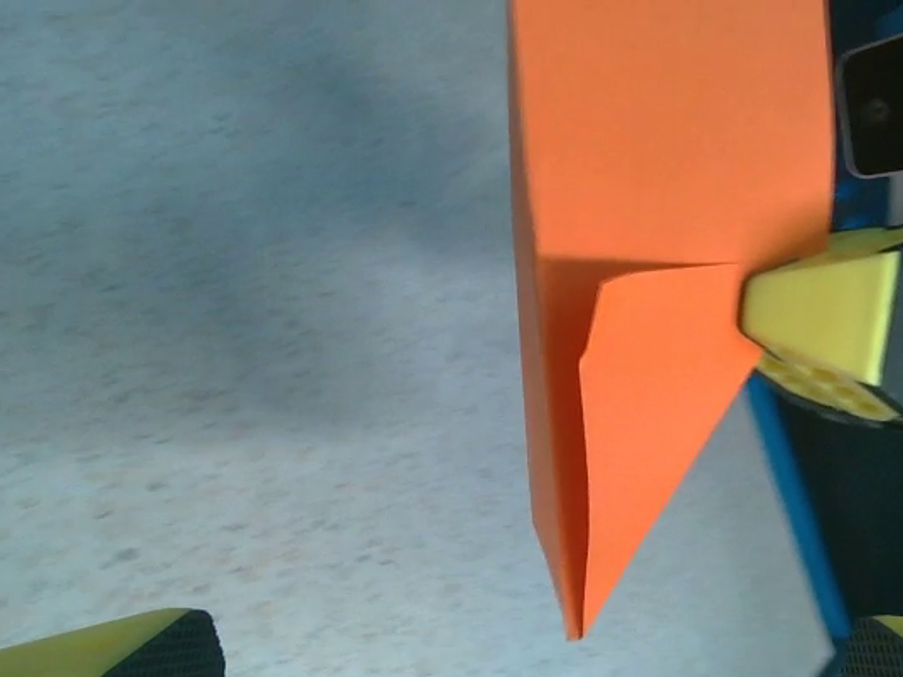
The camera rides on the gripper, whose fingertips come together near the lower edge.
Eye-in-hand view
To land the fingertips on the orange-red paper sheet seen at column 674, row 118, translate the gripper 3.5 centimetres right, 6.2 centimetres up and 11.0 centimetres forward.
